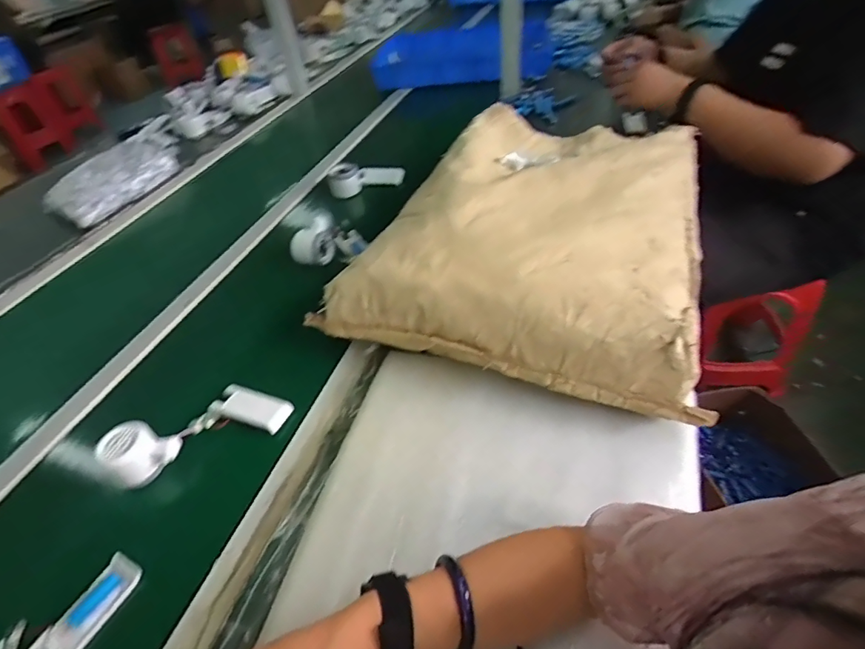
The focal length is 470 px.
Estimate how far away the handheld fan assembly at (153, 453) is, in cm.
56.8
